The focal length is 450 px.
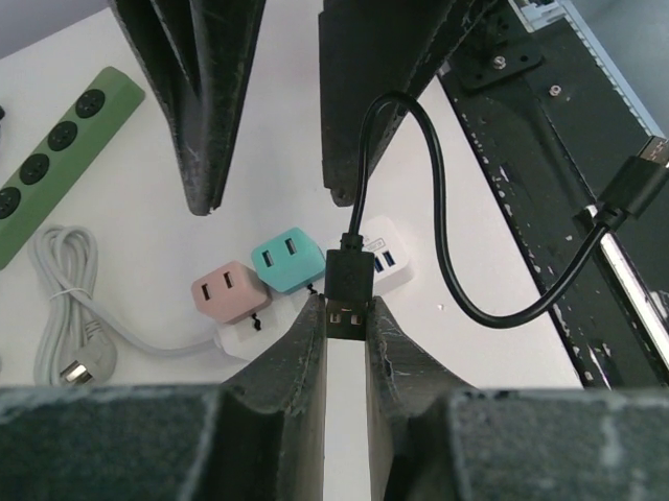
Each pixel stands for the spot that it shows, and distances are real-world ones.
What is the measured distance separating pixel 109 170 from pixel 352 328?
45.1cm

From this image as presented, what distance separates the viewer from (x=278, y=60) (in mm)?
476

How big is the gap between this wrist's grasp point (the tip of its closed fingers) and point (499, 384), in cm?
20.8

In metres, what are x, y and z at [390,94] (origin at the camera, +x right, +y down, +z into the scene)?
(0.017, -0.047, 0.135)

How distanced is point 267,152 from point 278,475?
40.3cm

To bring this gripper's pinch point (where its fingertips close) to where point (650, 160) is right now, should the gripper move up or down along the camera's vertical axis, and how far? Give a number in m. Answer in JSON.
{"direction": "up", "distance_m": 0.039}

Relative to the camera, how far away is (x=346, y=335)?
12.8 cm

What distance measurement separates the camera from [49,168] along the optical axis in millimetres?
475

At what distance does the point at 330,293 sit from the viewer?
127 mm

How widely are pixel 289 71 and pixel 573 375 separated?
38.1cm

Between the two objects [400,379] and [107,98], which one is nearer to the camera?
[400,379]

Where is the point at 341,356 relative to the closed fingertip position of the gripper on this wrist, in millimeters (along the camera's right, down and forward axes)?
(1, 64, 198)

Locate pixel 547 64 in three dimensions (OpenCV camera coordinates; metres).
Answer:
(0.182, -0.159, 0.374)

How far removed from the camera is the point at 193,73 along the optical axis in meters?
0.114

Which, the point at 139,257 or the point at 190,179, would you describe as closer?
the point at 190,179

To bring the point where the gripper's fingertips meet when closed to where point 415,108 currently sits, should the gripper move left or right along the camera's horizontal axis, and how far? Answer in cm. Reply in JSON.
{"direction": "right", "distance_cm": 2.0}

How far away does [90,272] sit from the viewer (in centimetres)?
43.6

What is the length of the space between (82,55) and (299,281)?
1.518 ft

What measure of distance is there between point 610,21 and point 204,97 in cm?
41.6

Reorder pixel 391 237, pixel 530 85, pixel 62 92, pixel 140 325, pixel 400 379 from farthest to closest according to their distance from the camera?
pixel 62 92, pixel 140 325, pixel 530 85, pixel 391 237, pixel 400 379

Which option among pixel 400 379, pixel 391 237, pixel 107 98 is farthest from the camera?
pixel 107 98

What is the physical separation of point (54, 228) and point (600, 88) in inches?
20.10

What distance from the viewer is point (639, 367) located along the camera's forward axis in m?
0.285

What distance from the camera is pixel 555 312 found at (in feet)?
1.025

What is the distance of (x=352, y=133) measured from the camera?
15.3 centimetres

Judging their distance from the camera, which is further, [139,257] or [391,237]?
[139,257]

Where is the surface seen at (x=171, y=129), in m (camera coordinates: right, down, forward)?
(-0.047, -0.035, 0.132)
